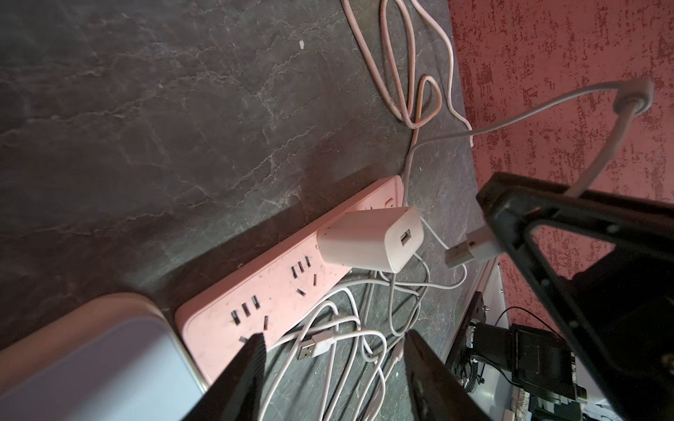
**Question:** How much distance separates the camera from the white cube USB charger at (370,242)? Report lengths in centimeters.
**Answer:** 14 centimeters

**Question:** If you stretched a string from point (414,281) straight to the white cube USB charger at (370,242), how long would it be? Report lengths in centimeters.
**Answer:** 23 centimeters

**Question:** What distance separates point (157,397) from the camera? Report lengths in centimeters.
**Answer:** 10 centimeters

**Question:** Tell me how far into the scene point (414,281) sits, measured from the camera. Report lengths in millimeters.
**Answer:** 329 millimeters

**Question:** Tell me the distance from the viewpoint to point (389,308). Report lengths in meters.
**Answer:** 0.28 meters

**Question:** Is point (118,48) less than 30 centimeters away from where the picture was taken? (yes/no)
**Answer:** yes

